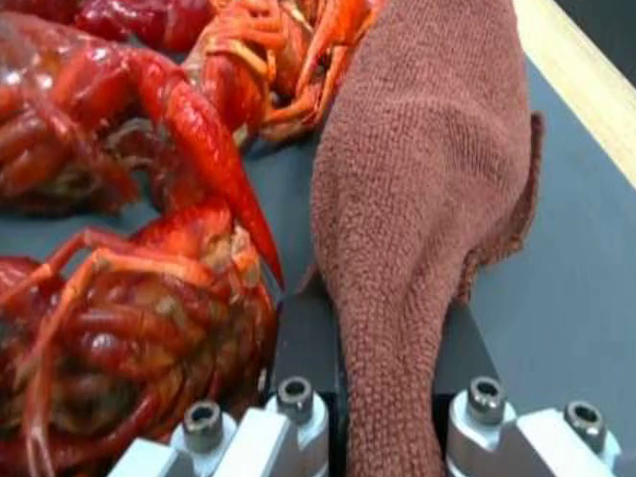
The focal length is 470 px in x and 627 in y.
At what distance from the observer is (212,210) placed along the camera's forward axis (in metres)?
0.128

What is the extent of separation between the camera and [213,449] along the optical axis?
83 millimetres

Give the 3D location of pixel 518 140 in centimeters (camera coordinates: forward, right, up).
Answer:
(14.6, 6.3, 2.3)

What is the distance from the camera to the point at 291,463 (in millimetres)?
77

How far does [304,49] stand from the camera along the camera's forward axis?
19.7 cm

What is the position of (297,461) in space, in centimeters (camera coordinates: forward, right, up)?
(7.9, -0.3, -2.9)

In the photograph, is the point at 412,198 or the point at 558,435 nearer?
the point at 558,435

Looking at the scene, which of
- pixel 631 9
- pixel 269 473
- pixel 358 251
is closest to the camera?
pixel 269 473

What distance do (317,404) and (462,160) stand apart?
0.066 m

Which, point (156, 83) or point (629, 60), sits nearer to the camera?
point (156, 83)

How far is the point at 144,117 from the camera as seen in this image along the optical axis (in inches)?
5.39

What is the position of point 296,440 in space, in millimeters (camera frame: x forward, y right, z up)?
(78, -4, -26)

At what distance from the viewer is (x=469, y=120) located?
0.128 metres

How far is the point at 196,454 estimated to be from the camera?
3.27 inches

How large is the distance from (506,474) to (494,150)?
0.078 metres

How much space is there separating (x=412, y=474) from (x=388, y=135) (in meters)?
0.060

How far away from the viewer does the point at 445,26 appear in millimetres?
136

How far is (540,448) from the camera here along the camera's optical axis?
68 millimetres

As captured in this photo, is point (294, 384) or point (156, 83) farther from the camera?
point (156, 83)

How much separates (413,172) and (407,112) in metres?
0.013

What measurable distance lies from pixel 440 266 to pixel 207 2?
0.127m

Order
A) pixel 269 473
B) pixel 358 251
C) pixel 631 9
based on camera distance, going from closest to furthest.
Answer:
pixel 269 473
pixel 358 251
pixel 631 9

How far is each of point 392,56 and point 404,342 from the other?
0.063 meters
